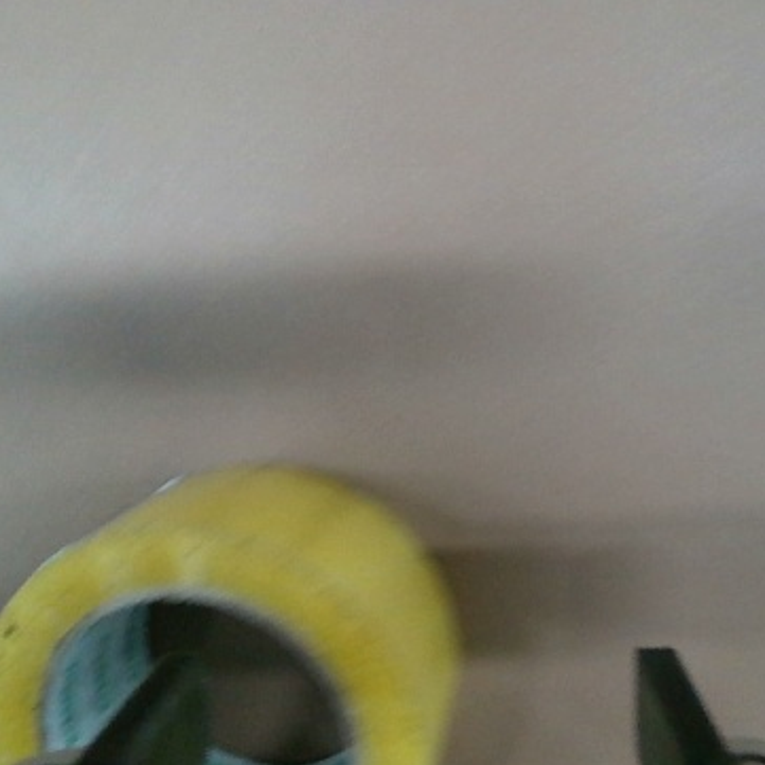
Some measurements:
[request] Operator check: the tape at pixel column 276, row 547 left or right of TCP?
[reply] Left.
